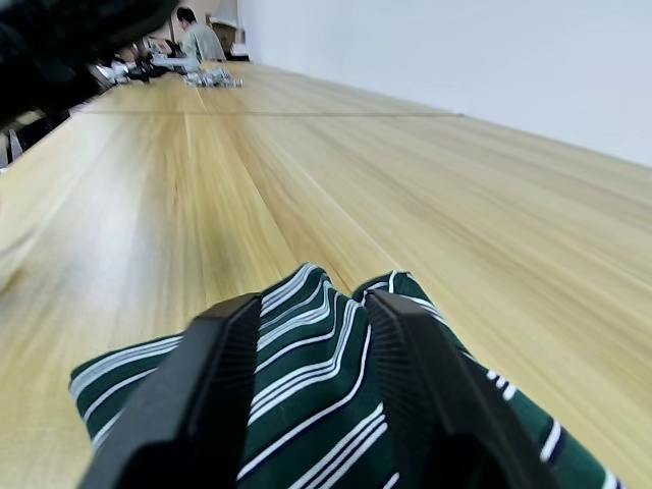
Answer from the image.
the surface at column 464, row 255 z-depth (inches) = 10.8
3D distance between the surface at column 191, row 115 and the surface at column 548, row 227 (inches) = 25.8
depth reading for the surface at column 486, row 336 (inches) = 8.0
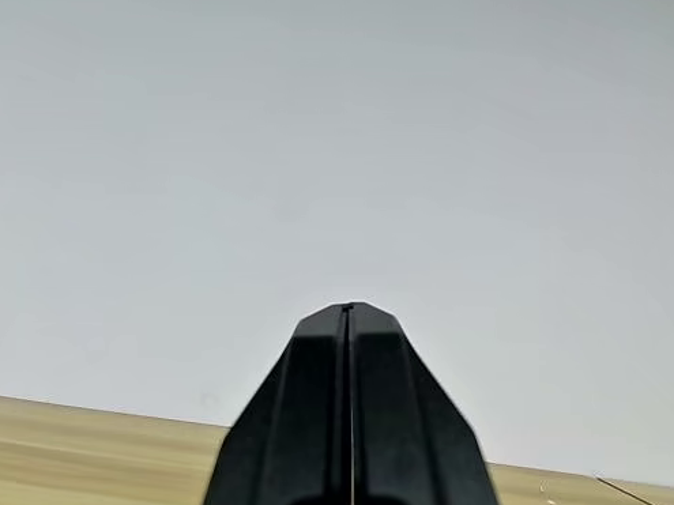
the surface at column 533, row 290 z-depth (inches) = 23.0
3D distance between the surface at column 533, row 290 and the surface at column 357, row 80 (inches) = 15.8
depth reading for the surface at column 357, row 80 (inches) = 24.3
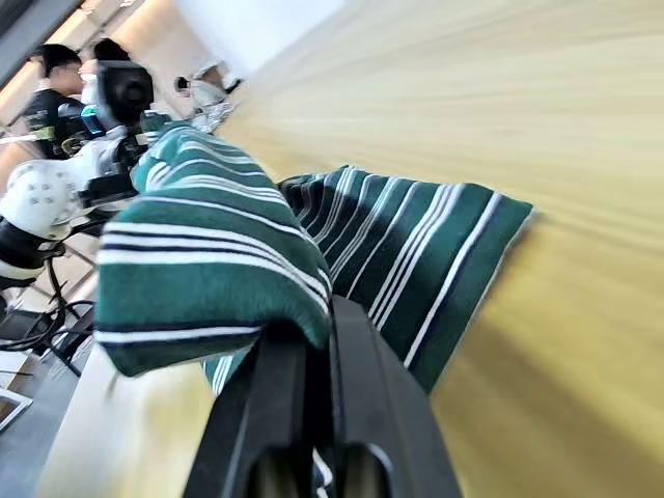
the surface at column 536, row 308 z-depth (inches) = 4.3
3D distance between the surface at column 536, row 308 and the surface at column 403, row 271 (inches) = 2.1
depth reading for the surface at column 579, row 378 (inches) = 3.6
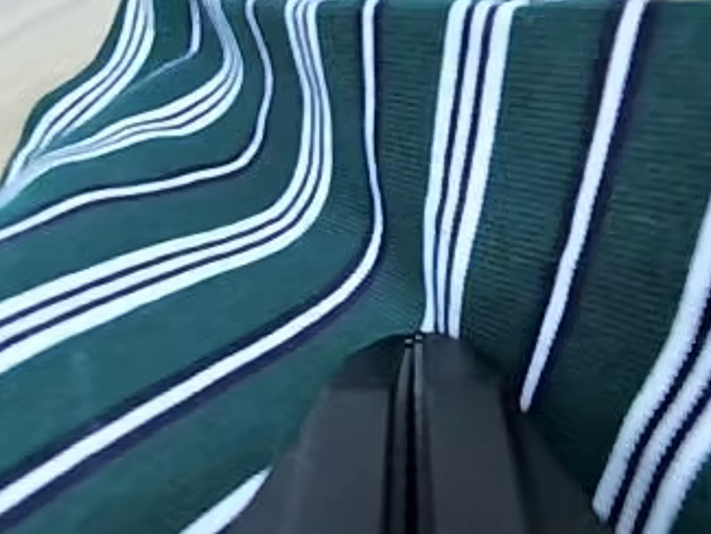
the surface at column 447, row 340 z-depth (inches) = 3.6
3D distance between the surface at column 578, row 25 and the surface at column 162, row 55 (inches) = 5.8
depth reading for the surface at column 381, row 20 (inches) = 4.4
